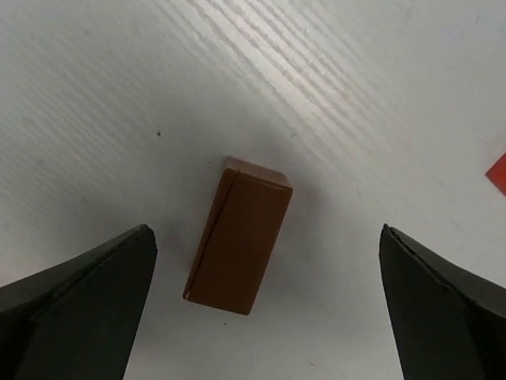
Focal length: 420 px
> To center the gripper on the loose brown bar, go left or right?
left
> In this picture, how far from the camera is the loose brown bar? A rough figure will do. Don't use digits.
seventeen centimetres
